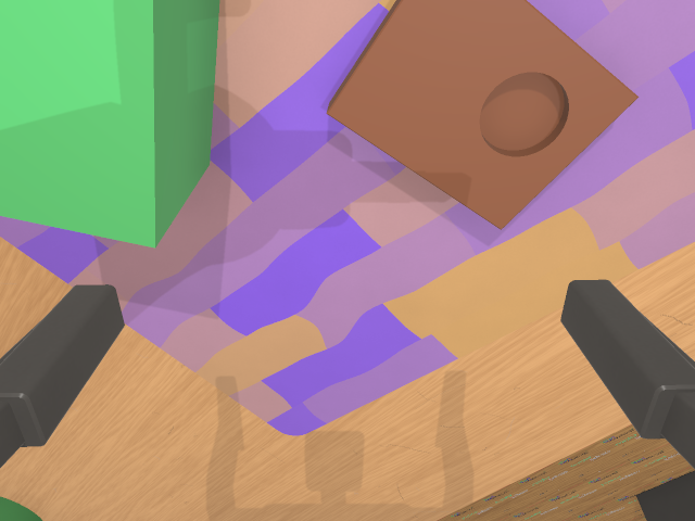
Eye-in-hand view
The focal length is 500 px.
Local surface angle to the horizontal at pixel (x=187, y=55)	90 degrees
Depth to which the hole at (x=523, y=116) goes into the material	0.006 metres
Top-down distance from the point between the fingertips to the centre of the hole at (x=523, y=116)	0.060 metres
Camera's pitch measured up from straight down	36 degrees
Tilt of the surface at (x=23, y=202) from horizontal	0 degrees
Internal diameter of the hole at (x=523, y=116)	0.030 metres
